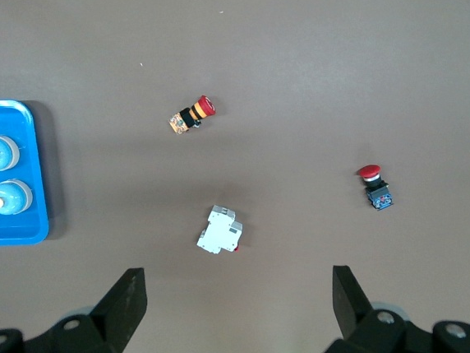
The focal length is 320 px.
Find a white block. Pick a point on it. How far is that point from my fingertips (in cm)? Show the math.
Where the fingertips would meet: pixel (238, 272), depth ≈ 16.4 cm
White block: pixel (218, 230), depth ≈ 57.8 cm
Forward = object depth - fingertip depth = 57.8 - 16.4 = 41.4 cm
Right of the fingertips ≈ -6.3 cm
Down from the fingertips ≈ 7.4 cm
Total distance = √(forward² + right² + down²) = √(41.4² + (-6.3)² + 7.4²) = 42.5 cm
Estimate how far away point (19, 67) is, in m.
0.559
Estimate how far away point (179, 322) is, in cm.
64.9
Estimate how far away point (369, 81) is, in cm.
56.8
